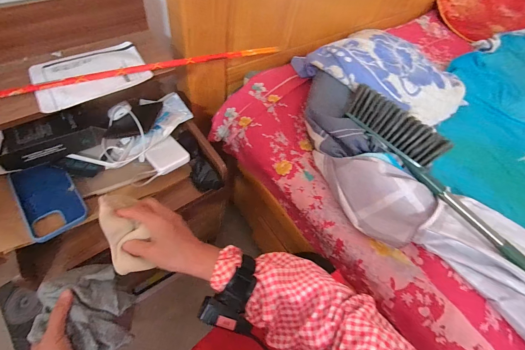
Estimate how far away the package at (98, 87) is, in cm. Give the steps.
Edge pixels: (34, 95), (144, 61)
Physical size ≈ 19.4 cm
Size in pixels = √((144 − 34)² + (95 − 61)²) = 115 px
Focal length ≈ 250 px
Depth = focal length × physical size ÷ size in pixels = 250 × 19.4 ÷ 115 = 42.2 cm
